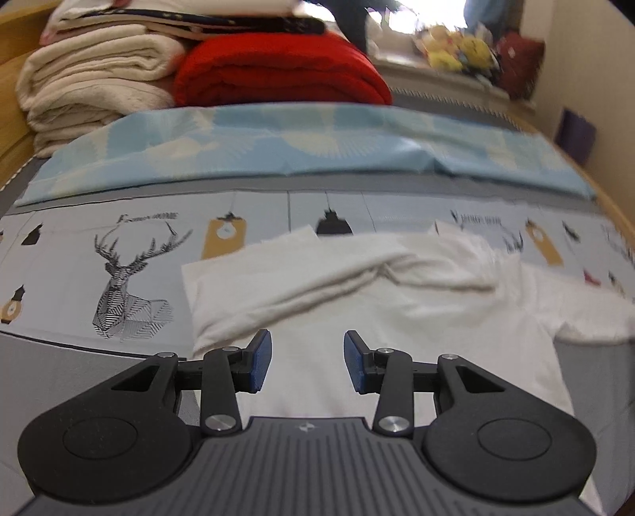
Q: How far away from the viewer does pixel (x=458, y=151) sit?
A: 675 millimetres.
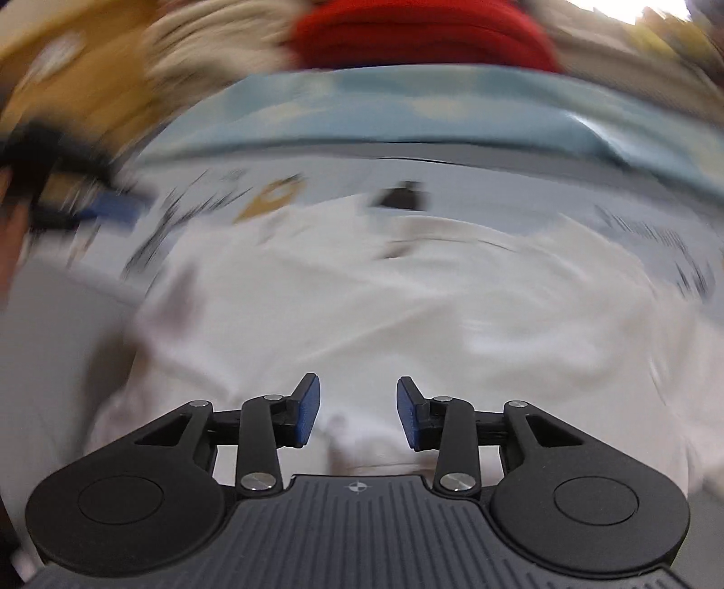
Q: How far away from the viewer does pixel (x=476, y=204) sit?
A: 356 millimetres.
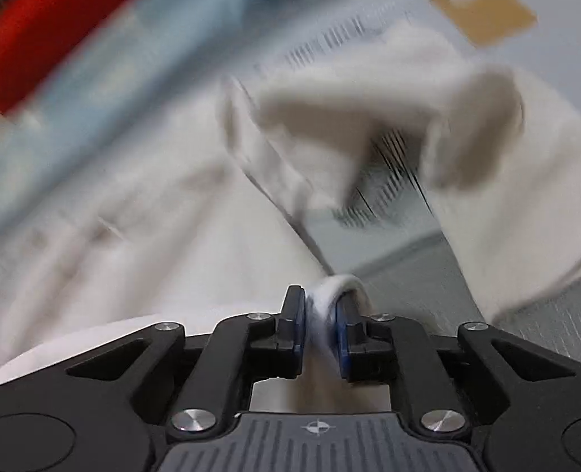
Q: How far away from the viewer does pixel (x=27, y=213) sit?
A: 641 millimetres.
